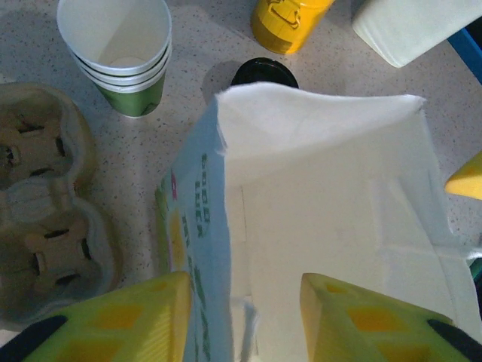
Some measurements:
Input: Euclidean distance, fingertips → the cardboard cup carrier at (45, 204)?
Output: 23.7cm
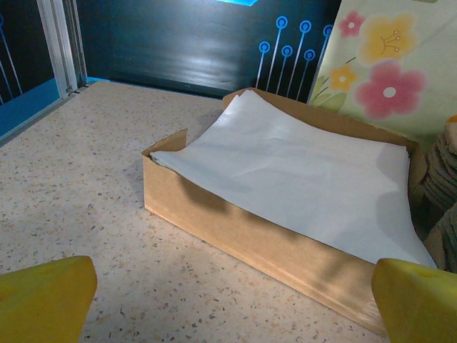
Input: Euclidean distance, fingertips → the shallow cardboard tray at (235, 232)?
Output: 10.2cm
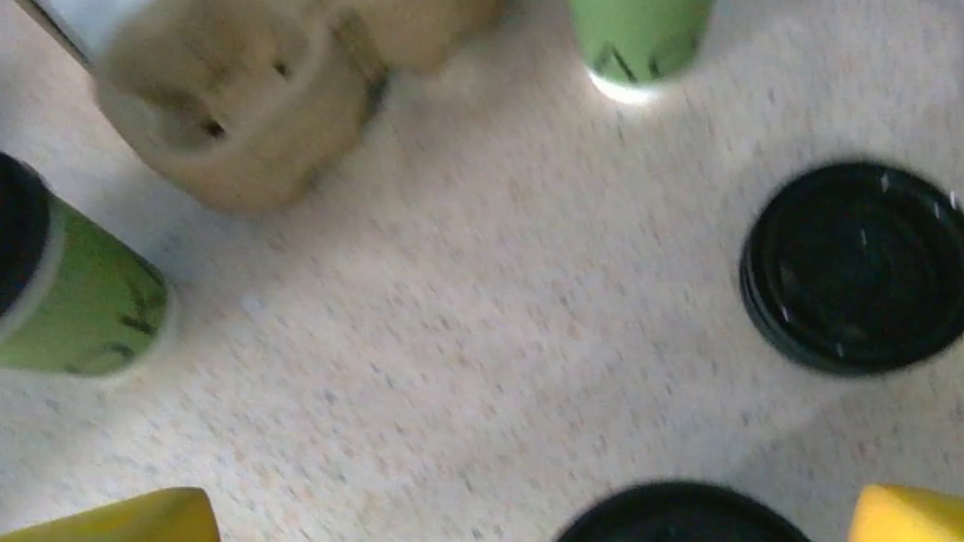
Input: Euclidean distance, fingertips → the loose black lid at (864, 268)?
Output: 23.7cm
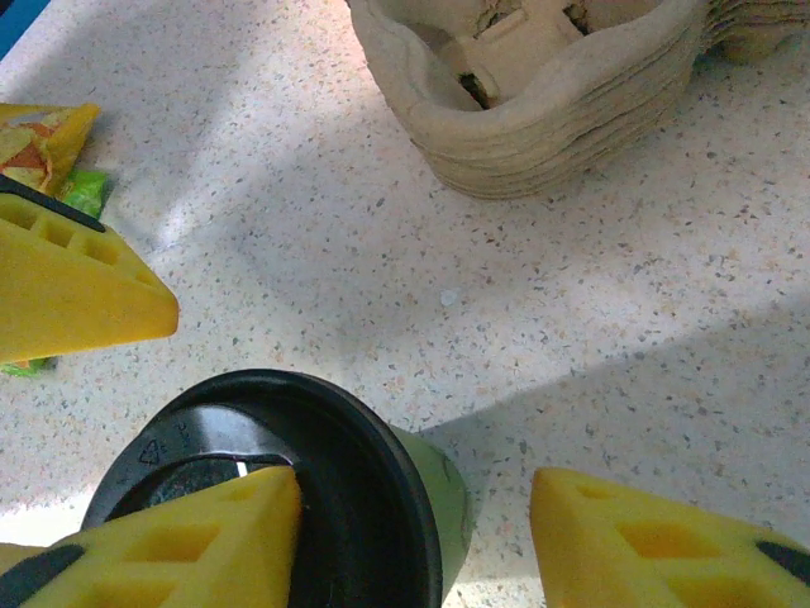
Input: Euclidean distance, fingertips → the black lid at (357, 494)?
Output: 1.3cm
